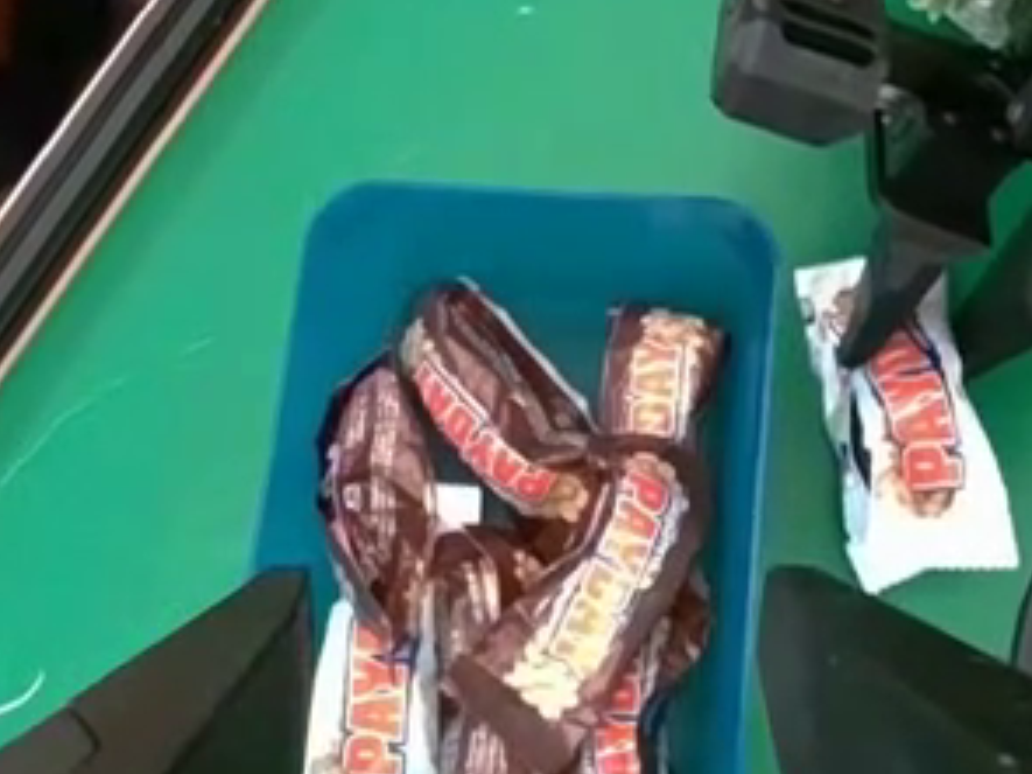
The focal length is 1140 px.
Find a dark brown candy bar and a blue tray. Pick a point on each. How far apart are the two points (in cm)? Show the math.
Dark brown candy bar: at (502, 404), depth ≈ 32.5 cm
Blue tray: at (571, 253), depth ≈ 32.2 cm
Difference in the image plane ≈ 4.7 cm
Depth difference = 32.5 − 32.2 = 0.3 cm
Total distance = √(difference in the image plane² + depth difference²) = √(4.7² + 0.3²) = 4.7 cm
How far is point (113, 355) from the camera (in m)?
0.388
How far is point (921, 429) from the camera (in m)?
0.305
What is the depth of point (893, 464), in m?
0.306
